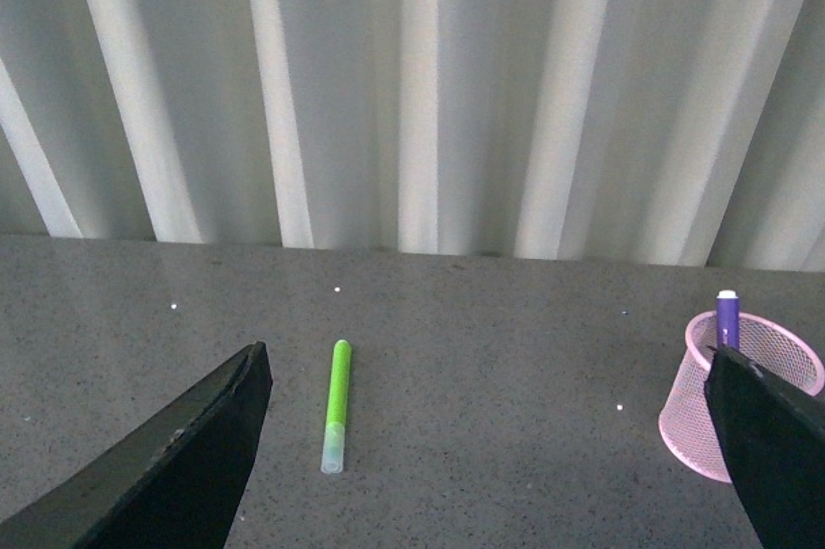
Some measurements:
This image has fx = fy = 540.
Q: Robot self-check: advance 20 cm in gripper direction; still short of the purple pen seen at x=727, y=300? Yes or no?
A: yes
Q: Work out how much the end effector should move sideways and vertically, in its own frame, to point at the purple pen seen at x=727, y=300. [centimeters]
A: right 21.3 cm; down 16.3 cm
